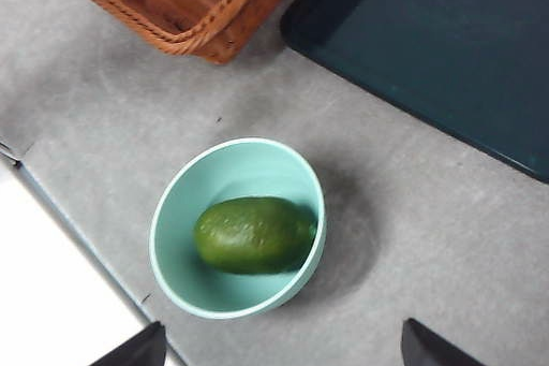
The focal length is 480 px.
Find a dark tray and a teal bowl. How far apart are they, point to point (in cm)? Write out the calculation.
Dark tray: at (494, 52), depth ≈ 33.6 cm
Teal bowl: at (239, 167), depth ≈ 34.5 cm
Gap across the image ≈ 19.4 cm
Depth gap = 34.5 - 33.6 = 0.9 cm
Distance = √(gap across the image² + depth gap²) = √(19.4² + 0.9²) = 19.4 cm
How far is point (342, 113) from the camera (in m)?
0.367
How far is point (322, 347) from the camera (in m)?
0.313
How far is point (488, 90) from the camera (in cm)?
32.8
